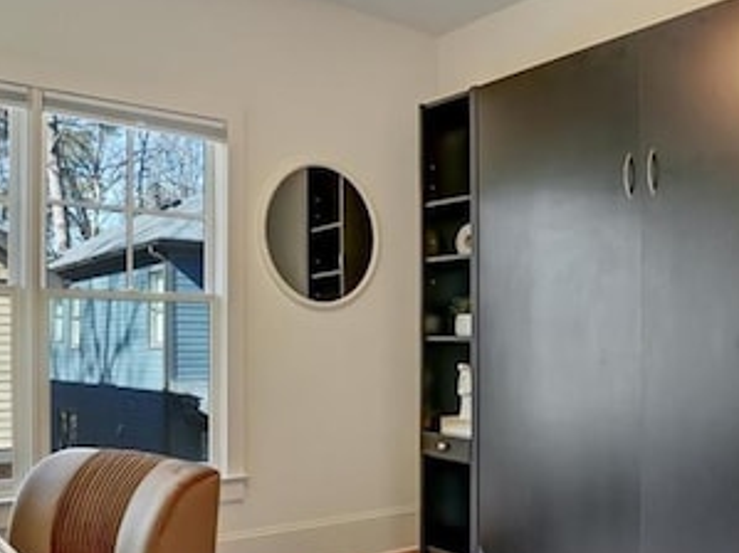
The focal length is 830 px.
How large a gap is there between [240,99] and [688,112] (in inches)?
76.0

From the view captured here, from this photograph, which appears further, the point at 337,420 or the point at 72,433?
the point at 337,420

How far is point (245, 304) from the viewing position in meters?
3.83

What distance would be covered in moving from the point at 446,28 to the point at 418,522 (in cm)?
264

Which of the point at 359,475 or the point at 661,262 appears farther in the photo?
the point at 359,475

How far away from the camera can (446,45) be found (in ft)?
15.5

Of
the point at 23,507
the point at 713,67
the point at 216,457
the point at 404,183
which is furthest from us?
the point at 404,183

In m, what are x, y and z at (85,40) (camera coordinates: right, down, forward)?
(-1.16, -0.95, 3.45)

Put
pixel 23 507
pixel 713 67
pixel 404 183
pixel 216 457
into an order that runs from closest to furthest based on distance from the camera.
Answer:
pixel 23 507 < pixel 713 67 < pixel 216 457 < pixel 404 183

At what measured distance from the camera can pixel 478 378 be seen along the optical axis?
3.70 meters

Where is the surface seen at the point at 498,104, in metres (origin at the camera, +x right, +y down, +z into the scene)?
(0.55, -0.73, 3.70)

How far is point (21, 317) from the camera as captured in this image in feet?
10.5

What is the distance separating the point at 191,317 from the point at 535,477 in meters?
1.66

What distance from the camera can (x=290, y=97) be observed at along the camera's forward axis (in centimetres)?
409

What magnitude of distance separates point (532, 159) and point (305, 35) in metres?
1.36

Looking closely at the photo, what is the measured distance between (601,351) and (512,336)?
444mm

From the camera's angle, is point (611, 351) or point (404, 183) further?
point (404, 183)

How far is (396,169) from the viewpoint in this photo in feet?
14.7

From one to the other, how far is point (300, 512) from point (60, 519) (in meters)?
1.99

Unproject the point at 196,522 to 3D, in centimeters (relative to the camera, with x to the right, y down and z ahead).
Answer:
(-41, 58, 189)

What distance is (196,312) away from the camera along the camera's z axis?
3745 millimetres

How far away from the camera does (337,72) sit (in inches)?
169

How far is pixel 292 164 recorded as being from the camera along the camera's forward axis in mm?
4068
